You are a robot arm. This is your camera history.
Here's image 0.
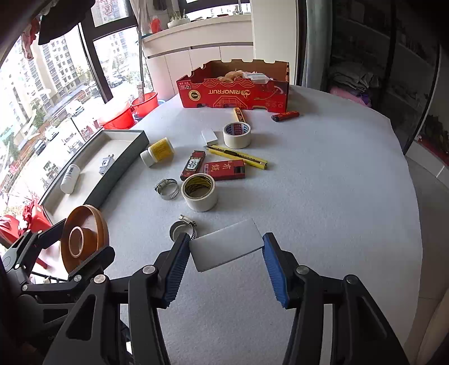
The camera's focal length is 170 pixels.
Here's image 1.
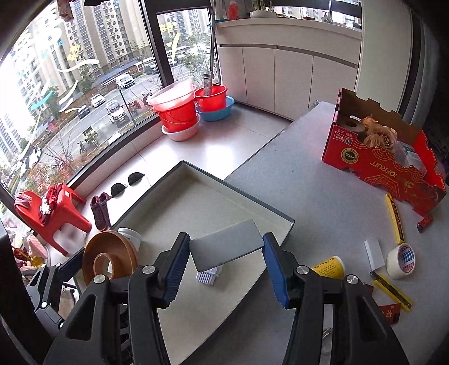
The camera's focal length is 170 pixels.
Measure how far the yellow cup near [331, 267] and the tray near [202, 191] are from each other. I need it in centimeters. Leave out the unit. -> 22.1
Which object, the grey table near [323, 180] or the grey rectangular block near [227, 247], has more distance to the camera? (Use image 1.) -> grey table
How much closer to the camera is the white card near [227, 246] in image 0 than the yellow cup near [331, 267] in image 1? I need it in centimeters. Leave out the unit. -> 4.4
